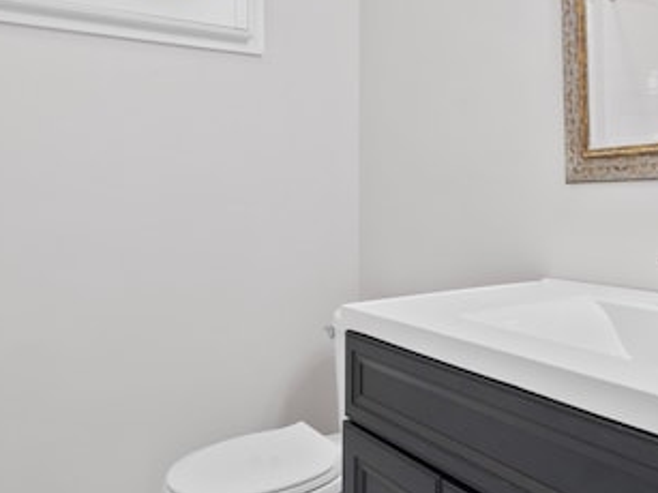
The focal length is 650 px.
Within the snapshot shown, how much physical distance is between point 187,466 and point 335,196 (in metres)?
0.96

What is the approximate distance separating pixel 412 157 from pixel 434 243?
0.28 m

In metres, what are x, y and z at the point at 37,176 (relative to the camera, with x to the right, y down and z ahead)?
(-0.73, -0.19, 1.84)

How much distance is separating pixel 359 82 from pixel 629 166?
116 cm

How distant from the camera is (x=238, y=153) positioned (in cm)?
207

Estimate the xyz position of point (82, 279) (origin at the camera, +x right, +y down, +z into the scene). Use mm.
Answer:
(-640, 80, 1911)

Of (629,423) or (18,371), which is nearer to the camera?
(629,423)

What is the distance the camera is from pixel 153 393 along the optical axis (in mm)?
2009

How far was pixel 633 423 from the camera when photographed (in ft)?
2.26

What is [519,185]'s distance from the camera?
5.27 ft

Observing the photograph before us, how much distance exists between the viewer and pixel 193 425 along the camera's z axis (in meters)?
2.06

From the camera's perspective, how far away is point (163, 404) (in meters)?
2.02

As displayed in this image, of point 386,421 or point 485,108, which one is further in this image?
point 485,108

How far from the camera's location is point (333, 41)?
2200 mm

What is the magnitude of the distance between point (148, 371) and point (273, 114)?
846mm

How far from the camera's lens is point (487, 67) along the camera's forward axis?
1.68 m

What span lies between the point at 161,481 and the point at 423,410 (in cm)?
123

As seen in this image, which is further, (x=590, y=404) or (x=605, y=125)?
(x=605, y=125)

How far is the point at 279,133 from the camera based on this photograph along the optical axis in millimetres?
2132

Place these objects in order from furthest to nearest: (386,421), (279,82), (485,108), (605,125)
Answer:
1. (279,82)
2. (485,108)
3. (605,125)
4. (386,421)

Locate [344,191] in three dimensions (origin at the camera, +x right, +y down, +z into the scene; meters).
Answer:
(0.06, -0.19, 2.25)

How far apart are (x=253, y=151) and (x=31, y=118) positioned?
0.59 m

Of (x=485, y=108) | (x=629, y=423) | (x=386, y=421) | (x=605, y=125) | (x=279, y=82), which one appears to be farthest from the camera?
(x=279, y=82)
